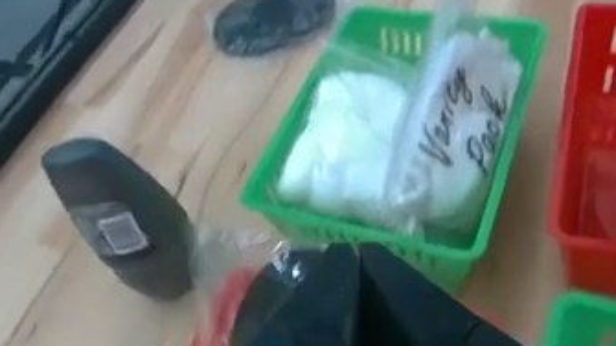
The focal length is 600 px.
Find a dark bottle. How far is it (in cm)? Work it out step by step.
Pixel: (131, 218)
Endpoints: (92, 245), (157, 180)
Size in pixels = √((157 - 92)² + (245 - 180)²) = 92 px
Physical size ≈ 4.2 cm
Depth = focal length · physical size / size in pixels = 600 · 4.2 / 92 = 27.4 cm
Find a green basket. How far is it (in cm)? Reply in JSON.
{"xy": [388, 30], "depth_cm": 34.3}
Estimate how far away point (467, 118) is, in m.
0.259
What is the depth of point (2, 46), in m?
2.211
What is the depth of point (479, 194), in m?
0.259
